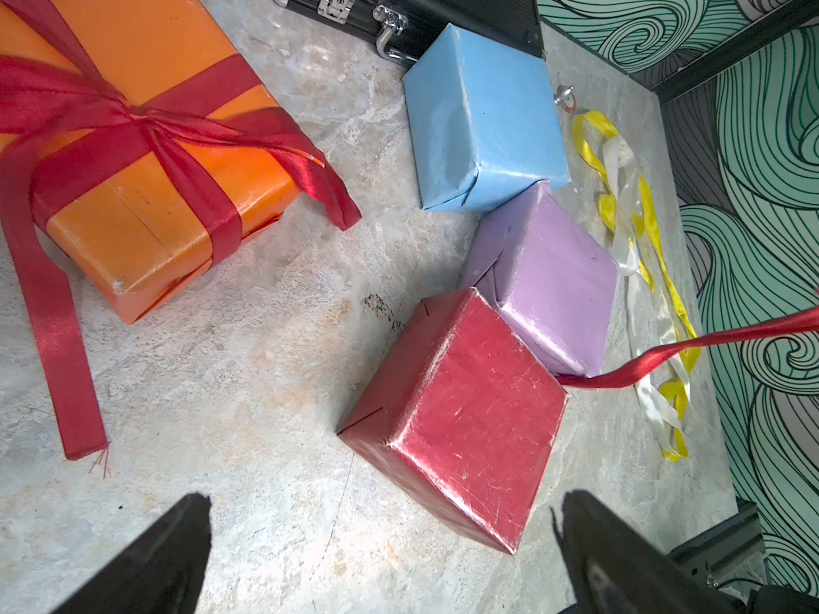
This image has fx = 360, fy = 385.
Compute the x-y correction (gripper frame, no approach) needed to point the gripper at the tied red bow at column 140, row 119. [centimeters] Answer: Left by 12 cm / up by 8 cm.
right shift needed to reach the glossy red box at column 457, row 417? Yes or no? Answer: Yes.
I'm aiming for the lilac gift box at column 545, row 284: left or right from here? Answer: Right.
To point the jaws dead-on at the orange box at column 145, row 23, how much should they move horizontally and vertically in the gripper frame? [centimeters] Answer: Left by 13 cm / up by 13 cm.
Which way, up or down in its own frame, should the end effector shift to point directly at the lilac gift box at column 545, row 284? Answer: Down.
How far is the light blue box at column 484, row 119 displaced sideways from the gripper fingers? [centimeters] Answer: Right by 9 cm.
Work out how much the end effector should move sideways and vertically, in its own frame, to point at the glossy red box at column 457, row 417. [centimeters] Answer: Right by 5 cm / down by 9 cm.
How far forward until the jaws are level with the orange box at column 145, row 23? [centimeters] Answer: 17 cm.
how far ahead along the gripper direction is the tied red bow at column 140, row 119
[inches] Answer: 5 in.
